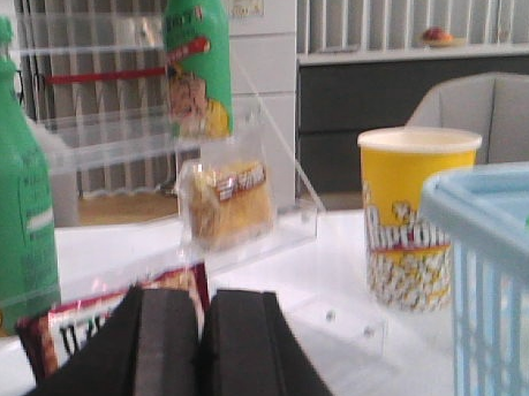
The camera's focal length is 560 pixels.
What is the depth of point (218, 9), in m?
0.525
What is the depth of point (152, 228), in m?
0.934
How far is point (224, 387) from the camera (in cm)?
8.1
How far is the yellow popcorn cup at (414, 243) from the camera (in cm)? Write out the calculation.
Physical size ~ 20.4 cm
Opposite edges: (411, 310), (420, 128)
Size in the image = sqrt((420 - 411)**2 + (310 - 128)**2) = 182 px
Depth = focal length * physical size / size in the image = 560 * 20.4 / 182 = 62.8 cm
